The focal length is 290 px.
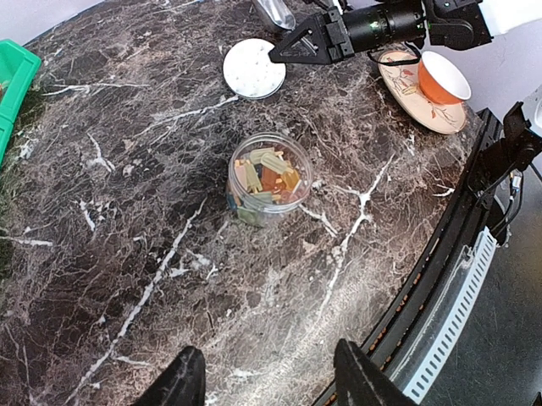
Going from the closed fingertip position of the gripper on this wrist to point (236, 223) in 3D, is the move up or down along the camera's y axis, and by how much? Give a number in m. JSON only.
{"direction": "up", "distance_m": 0.033}

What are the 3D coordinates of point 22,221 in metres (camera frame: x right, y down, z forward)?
(-0.282, 0.020, 0.259)

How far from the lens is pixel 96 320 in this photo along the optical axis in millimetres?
245

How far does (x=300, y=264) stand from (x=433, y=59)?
45.0 cm

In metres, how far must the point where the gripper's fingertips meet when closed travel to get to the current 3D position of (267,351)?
0.202

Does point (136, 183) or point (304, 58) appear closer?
point (136, 183)

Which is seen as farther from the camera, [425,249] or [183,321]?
[425,249]

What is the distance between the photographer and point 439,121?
17.27 inches

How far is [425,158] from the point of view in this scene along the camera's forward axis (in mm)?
411

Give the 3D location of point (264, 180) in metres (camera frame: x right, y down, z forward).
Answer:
(0.001, -0.024, 0.289)

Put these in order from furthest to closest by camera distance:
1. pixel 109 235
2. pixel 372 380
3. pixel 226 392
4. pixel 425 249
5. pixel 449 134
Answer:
pixel 449 134 > pixel 425 249 > pixel 109 235 > pixel 226 392 > pixel 372 380

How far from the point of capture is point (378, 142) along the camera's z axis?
1.311 feet

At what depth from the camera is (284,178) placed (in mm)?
295

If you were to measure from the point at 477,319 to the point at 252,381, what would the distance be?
1.096ft

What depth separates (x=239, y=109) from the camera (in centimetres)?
36.9

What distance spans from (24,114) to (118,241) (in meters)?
0.253

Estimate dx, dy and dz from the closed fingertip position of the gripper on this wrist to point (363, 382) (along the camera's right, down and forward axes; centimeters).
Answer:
(2.4, -0.6, -2.8)

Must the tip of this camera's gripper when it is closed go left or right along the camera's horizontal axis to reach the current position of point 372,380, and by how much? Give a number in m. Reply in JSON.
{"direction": "right", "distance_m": 0.027}

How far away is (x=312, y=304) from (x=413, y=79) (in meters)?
0.452

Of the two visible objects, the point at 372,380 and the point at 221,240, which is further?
the point at 221,240

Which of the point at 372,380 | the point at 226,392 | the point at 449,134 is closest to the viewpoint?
the point at 372,380

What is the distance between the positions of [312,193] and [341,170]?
56mm

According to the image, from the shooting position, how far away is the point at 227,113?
1.191 feet

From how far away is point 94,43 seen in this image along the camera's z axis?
0.369m

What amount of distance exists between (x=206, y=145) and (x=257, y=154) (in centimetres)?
8.0

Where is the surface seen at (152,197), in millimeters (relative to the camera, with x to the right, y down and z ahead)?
(-123, -7, 304)

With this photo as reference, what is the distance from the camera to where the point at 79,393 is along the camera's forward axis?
212mm
